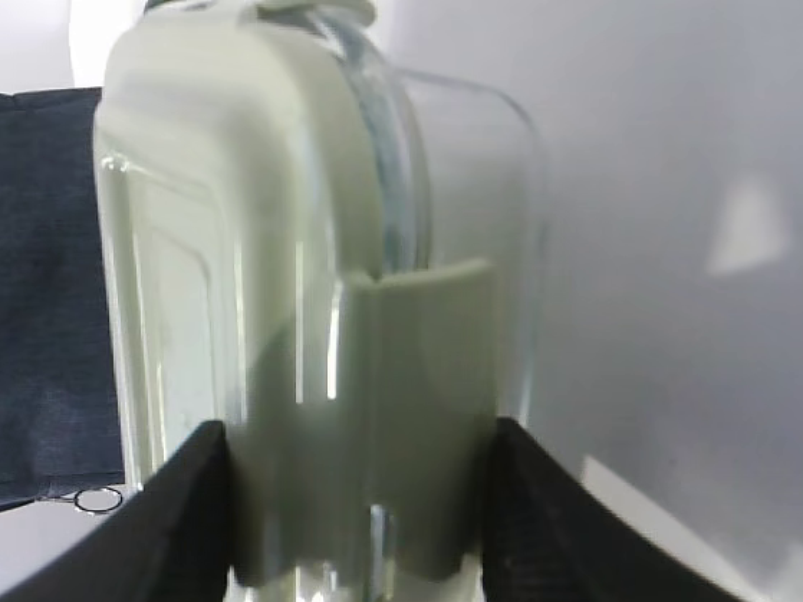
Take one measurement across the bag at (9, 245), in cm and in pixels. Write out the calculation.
Physical size ≈ 23.8 cm
Endpoints: (8, 97), (11, 507)
Size in pixels = √((11 − 8)² + (507 − 97)²) = 410 px
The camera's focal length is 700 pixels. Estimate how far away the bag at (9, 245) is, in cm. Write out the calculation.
Distance from the camera = focal length × physical size / size in pixels = 700 × 23.8 / 410 = 40.6 cm
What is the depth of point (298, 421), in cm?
9.7
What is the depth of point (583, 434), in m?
0.133
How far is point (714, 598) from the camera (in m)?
0.070
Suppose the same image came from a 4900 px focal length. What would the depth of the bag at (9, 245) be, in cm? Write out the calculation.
Distance from the camera = focal length × physical size / size in pixels = 4900 × 23.8 / 410 = 284.4 cm
